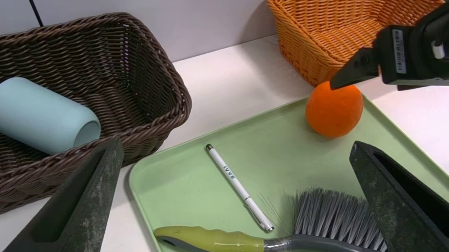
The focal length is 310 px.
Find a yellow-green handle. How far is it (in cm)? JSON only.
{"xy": [215, 243], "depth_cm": 31.6}
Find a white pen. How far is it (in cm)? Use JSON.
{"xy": [260, 217], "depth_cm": 35.7}
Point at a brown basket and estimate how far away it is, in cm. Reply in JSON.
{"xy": [95, 57], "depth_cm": 41.4}
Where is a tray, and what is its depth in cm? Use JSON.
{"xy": [283, 159], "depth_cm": 41.4}
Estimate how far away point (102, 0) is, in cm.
37.8
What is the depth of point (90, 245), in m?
0.089
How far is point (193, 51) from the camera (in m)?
0.512
